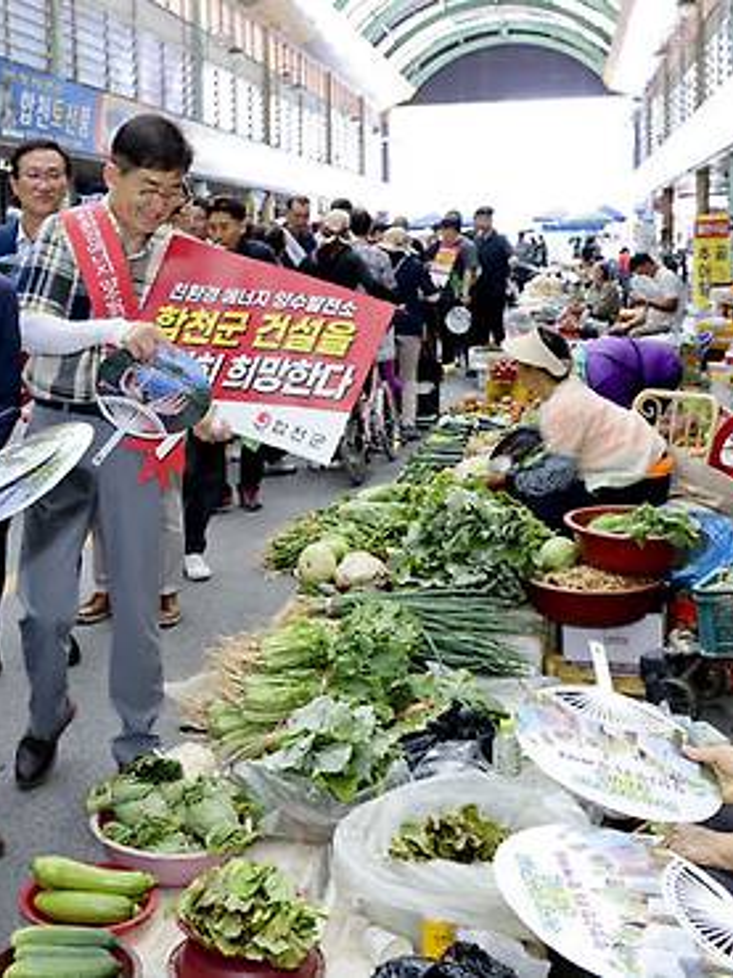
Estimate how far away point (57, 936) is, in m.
2.820
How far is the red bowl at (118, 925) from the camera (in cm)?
307.8
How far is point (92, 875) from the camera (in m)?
3.115
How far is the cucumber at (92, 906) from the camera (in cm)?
302.7
